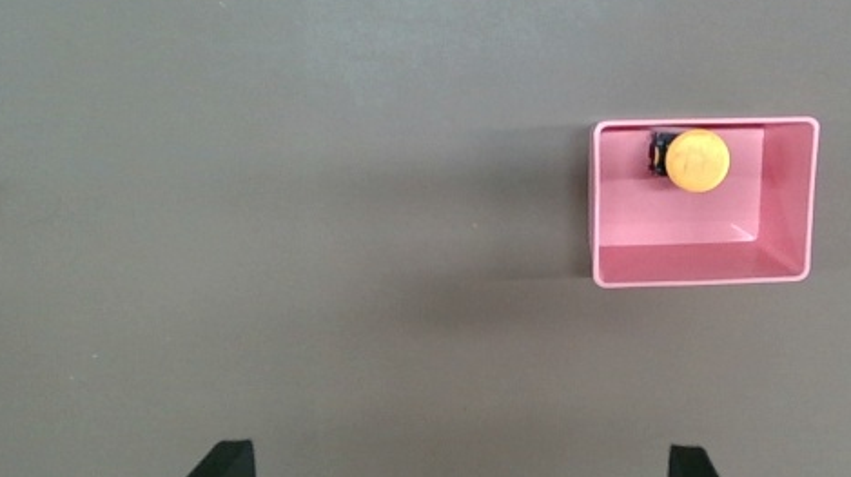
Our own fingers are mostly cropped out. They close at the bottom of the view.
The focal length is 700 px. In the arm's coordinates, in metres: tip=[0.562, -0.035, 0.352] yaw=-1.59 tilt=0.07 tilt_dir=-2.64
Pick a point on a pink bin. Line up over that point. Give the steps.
Pink bin: at (657, 233)
Where the gripper would land: (478, 204)
Error right in the image ≈ 0.133 m
Error up in the image ≈ -0.023 m
Image right, in the arm's axes = (cos(yaw), sin(yaw)) = (cos(-1.59), sin(-1.59)) = (-0.019, -1.000)
Image up, in the arm's axes = (-sin(yaw), cos(yaw)) = (1.000, -0.019)
Move = error right × image right + error up × image up = 0.133 × (-0.019, -1.000) + (-0.023) × (1.000, -0.019) = (-0.026, -0.133) m
Goal = tip + move = (0.562, -0.035) + (-0.026, -0.133) = (0.536, -0.168) m
Length of the move = √((-0.026)² + (-0.133)²) = 0.136 m
Lined up already (within 0.02 m)? 0.136 ≥ 0.02, so no
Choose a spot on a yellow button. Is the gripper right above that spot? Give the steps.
Yellow button: at (697, 164)
Where the gripper would land: (478, 204)
Error right in the image ≈ 0.136 m
Error up in the image ≈ 0.038 m
Image right, in the arm's axes = (cos(yaw), sin(yaw)) = (cos(-1.59), sin(-1.59)) = (-0.019, -1.000)
Image up, in the arm's axes = (-sin(yaw), cos(yaw)) = (1.000, -0.019)
Move = error right × image right + error up × image up = 0.136 × (-0.019, -1.000) + 0.038 × (1.000, -0.019) = (0.035, -0.137) m
Goal = tip + move = (0.562, -0.035) + (0.035, -0.137) = (0.597, -0.172) m
Length of the move = √(0.035² + (-0.137)²) = 0.141 m
Lined up (within 0.02 m)? 0.141 ≥ 0.02, so no
